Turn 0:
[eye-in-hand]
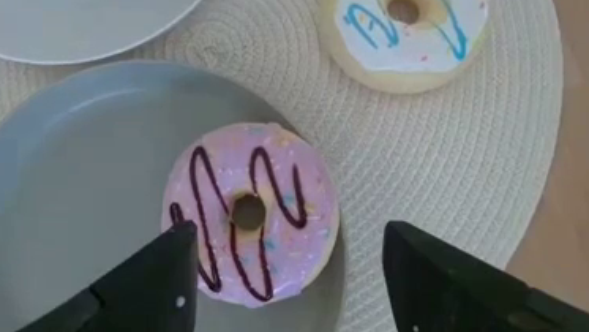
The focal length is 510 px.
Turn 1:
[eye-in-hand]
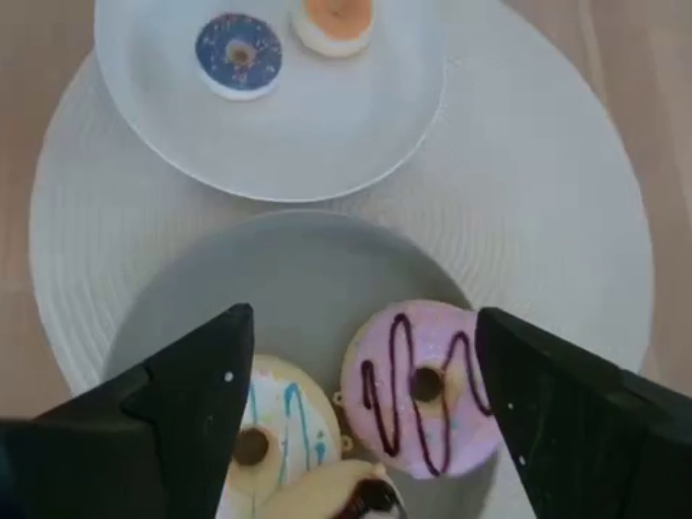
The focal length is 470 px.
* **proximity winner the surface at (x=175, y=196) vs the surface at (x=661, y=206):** the surface at (x=175, y=196)
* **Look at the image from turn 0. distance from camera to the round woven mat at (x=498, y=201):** 26 cm
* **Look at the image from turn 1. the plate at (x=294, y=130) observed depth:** 27 cm
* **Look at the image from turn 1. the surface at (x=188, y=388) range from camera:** 7 cm
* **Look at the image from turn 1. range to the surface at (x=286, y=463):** 20 cm
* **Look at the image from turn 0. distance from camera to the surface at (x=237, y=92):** 25 cm
